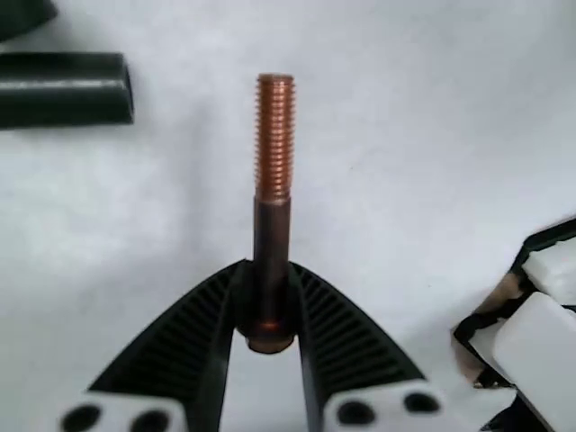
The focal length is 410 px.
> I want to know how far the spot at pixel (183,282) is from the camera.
~6.3 in
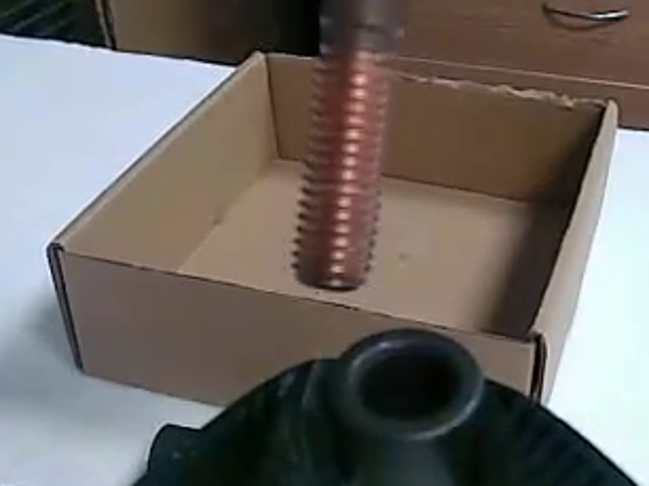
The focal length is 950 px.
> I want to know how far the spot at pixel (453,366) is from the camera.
~4.9 in
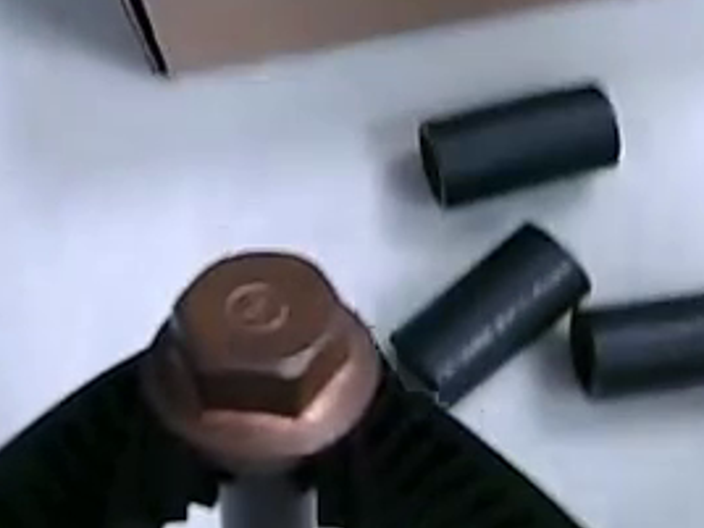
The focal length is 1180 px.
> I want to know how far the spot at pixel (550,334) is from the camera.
~9.0 in
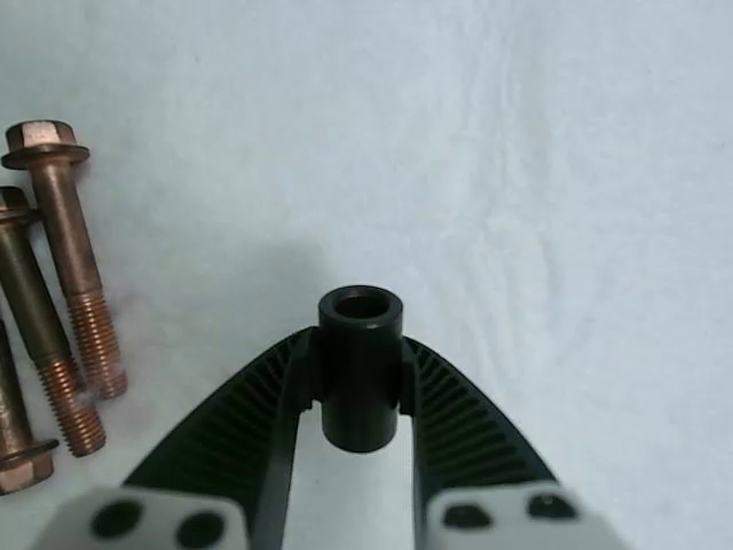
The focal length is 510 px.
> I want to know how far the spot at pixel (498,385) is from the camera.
~5.9 in
